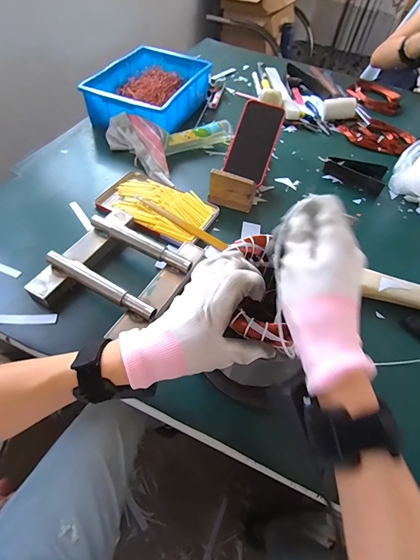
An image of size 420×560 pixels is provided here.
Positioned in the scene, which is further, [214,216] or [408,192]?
[408,192]

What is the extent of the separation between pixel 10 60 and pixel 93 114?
2.081ft

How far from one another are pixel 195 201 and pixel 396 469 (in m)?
0.49

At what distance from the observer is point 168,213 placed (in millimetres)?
559

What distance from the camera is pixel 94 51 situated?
3.994 feet

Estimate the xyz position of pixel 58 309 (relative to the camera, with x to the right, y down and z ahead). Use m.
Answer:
(-0.211, 0.041, 0.442)

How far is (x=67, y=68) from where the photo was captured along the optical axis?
1191 mm

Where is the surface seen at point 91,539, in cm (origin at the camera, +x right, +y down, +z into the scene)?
(-16.9, 37.0, 45.2)

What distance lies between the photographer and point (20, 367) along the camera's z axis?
11.55 inches

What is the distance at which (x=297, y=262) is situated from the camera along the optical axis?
0.24m

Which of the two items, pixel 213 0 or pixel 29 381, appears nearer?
pixel 29 381

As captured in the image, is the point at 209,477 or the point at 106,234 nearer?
the point at 106,234

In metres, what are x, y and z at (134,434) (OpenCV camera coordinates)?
(-0.136, 0.280, 0.574)

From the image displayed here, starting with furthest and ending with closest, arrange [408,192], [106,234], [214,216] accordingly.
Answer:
[408,192] → [214,216] → [106,234]

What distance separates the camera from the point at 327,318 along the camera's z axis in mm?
211

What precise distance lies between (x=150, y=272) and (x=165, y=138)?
0.32 meters

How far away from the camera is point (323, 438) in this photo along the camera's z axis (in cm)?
20.1

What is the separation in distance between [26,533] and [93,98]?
0.76 meters

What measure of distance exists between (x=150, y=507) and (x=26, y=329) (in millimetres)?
757

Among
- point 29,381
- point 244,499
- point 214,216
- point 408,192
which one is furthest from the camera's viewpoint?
point 244,499

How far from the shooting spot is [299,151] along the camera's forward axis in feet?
2.40

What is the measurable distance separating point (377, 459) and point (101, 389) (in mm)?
218

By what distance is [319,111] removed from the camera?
2.816 ft
